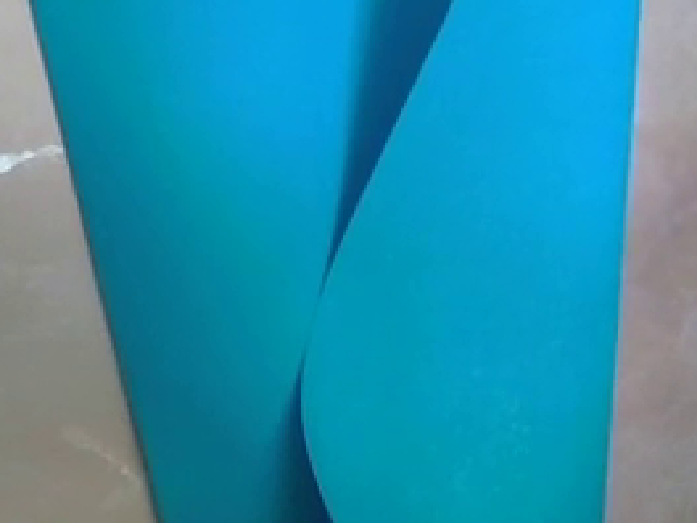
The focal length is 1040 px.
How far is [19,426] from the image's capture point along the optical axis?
2.96 inches

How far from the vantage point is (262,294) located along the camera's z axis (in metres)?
0.09

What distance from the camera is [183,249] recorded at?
83 millimetres

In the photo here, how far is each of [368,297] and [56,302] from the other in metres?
0.03

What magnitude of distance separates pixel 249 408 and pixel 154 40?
0.103 ft

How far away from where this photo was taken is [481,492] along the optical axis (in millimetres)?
108

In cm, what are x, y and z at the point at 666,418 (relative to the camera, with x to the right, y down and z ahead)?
(4.3, 2.1, 14.0)

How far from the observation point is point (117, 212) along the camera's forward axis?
0.08m

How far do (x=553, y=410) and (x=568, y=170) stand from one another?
0.03 metres

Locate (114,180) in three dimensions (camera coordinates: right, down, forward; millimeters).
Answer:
(-18, -6, 79)

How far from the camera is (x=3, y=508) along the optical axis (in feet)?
0.24

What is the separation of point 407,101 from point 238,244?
2.3cm

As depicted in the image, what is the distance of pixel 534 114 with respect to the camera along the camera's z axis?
0.11m

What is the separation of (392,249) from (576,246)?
27 millimetres

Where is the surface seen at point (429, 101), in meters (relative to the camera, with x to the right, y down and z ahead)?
(0.008, -0.015, 0.099)

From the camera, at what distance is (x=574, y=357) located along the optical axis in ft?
0.38

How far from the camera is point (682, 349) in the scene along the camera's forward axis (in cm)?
14.2
